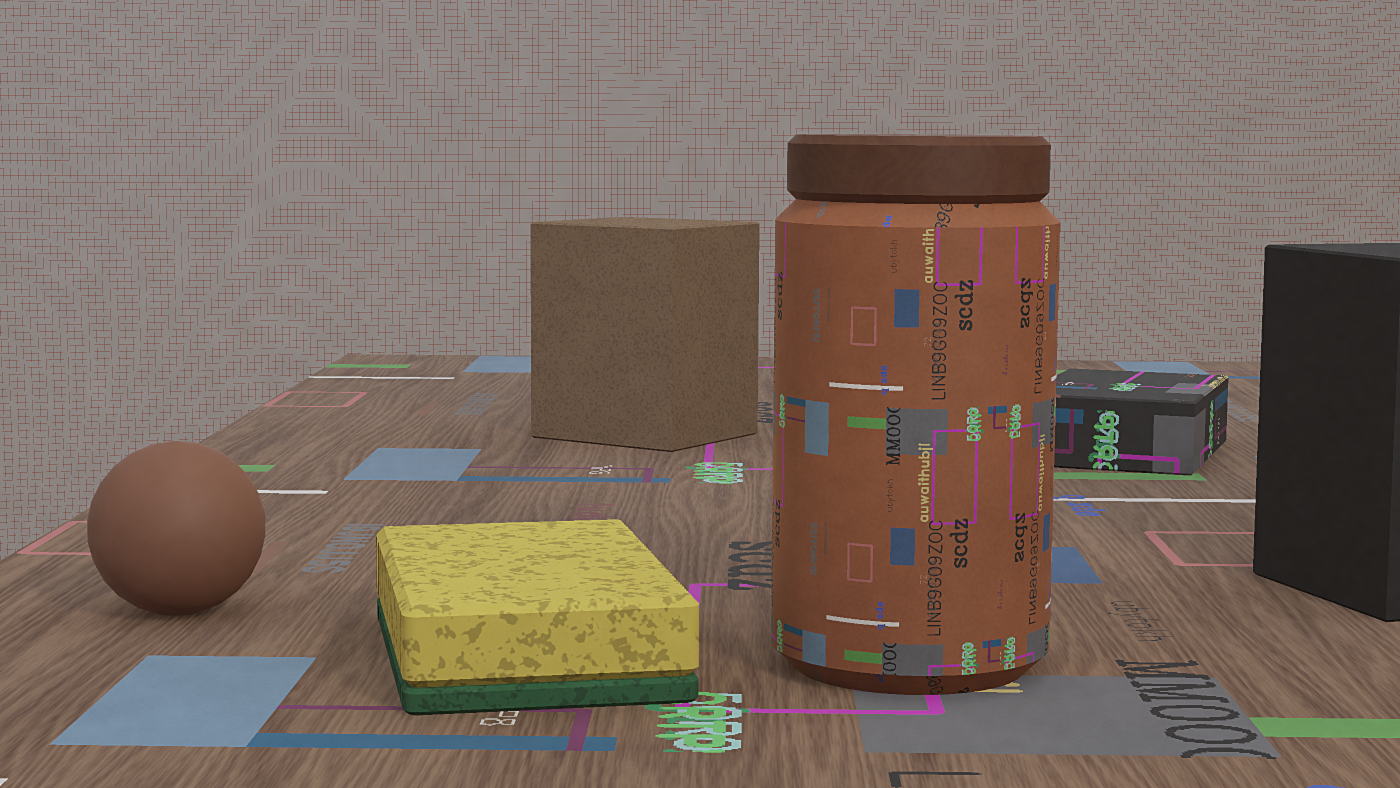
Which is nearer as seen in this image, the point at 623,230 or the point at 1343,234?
the point at 623,230

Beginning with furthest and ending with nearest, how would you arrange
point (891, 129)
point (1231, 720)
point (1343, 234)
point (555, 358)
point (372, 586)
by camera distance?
point (1343, 234) → point (891, 129) → point (555, 358) → point (372, 586) → point (1231, 720)

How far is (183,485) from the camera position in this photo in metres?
0.573

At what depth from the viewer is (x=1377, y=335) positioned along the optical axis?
23.28 inches

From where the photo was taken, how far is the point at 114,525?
0.572 meters

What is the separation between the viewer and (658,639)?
1.649ft

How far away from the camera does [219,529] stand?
574 millimetres

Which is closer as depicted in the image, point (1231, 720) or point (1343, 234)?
point (1231, 720)

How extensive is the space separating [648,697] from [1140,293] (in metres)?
3.840

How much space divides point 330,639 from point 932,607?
0.158 meters

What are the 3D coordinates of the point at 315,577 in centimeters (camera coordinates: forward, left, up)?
(64.2, 11.0, -5.2)

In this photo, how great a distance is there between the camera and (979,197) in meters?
0.500

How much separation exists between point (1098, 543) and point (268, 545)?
0.843ft

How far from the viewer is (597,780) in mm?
447

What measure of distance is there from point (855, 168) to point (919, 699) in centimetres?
12.1

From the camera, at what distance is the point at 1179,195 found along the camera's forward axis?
423.8 centimetres

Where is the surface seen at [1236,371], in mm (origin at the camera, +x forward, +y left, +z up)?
(1183, -282, 12)

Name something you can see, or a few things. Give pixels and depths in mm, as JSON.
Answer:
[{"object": "jar", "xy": [914, 411], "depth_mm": 501}, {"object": "ball", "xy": [176, 528], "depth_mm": 569}]
